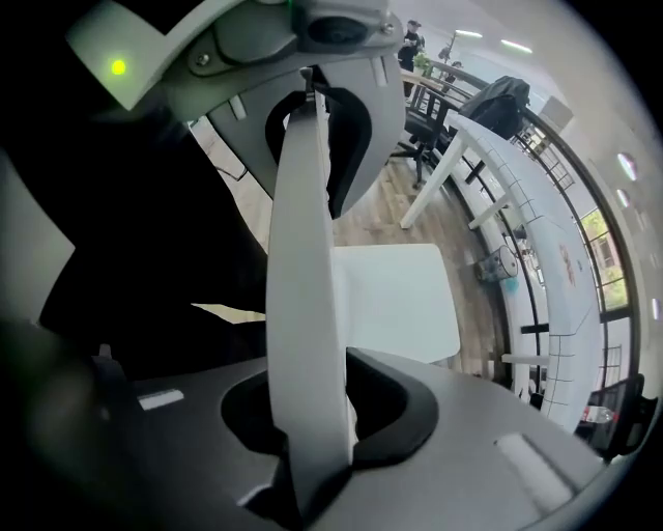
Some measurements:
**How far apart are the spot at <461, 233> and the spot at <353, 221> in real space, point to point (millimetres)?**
around 904 millimetres

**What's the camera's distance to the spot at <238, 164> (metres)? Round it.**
around 1.17 metres

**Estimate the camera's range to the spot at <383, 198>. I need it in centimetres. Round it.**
around 110 centimetres

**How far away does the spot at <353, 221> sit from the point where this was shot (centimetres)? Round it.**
around 101 centimetres

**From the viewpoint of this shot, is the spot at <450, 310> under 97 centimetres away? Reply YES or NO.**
YES

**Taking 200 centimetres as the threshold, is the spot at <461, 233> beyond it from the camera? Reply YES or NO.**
NO

